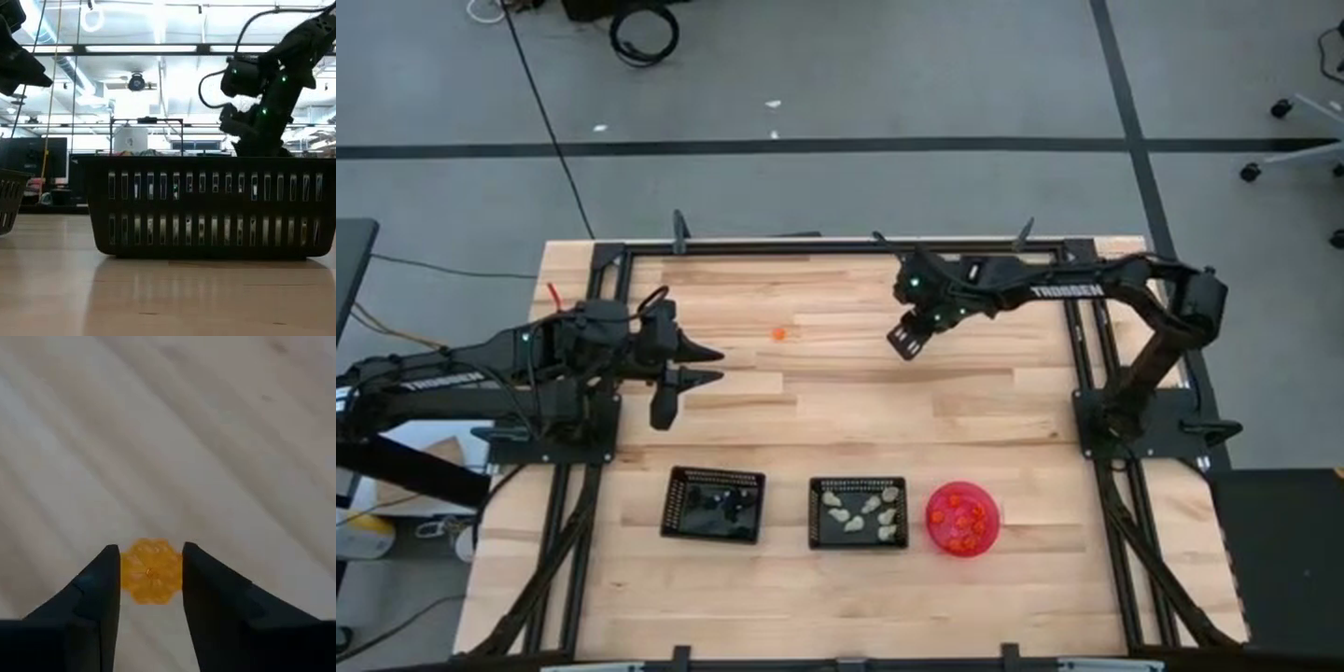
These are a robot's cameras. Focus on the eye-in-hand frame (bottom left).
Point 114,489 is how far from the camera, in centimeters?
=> approximately 17.2 centimeters
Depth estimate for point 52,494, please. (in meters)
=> approximately 0.171 meters
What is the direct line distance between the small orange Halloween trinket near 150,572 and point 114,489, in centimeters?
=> approximately 7.8 centimeters
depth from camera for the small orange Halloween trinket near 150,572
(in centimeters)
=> approximately 10.5 centimeters
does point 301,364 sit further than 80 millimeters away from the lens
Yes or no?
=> yes
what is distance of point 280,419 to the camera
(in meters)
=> approximately 0.177 meters
